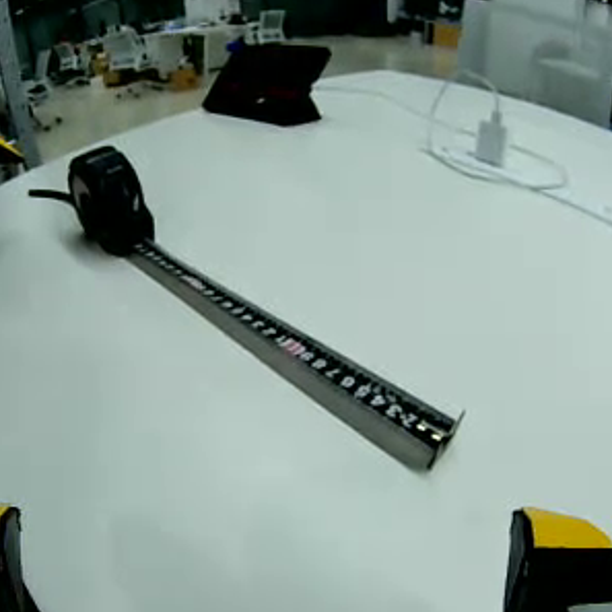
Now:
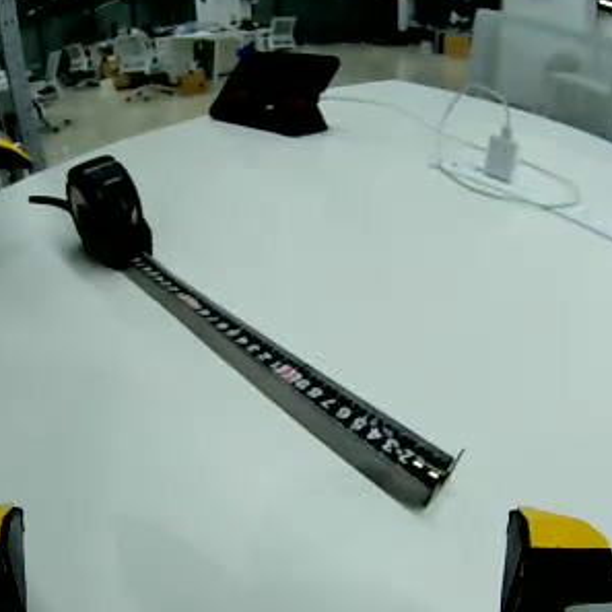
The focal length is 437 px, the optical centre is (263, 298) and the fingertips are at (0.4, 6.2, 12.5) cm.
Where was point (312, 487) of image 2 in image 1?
[313, 463]
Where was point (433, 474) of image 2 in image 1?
[436, 437]
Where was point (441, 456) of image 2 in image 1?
[443, 419]
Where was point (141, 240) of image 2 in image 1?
[143, 226]
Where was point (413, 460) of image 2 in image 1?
[416, 424]
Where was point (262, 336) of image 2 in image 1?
[266, 313]
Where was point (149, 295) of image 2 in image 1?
[153, 279]
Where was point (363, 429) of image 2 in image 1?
[367, 396]
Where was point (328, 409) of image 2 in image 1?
[333, 378]
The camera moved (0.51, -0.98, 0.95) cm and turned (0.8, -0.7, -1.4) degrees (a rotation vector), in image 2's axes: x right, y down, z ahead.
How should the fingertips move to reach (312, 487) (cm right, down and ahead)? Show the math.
Same point in image 1: (313, 463)
Lens distortion: too large to triangulate
Depth ≈ 19.2 cm
Right of the camera ≈ 2.3 cm
Down from the camera ≈ 8.9 cm
From the fingertips = (right, down, depth) - fingertips = (2.3, 8.9, 19.2) - (0.4, 6.2, 12.5) = (1.9, 2.7, 6.7) cm
Is that point where the fingertips would close? no
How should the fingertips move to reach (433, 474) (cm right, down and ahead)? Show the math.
Same point in image 1: (436, 437)
Lens distortion: too large to triangulate
Depth ≈ 17.7 cm
Right of the camera ≈ 7.7 cm
Down from the camera ≈ 8.1 cm
From the fingertips = (right, down, depth) - fingertips = (7.7, 8.1, 17.7) - (0.4, 6.2, 12.5) = (7.3, 1.9, 5.2) cm
Is that point where the fingertips would close? no
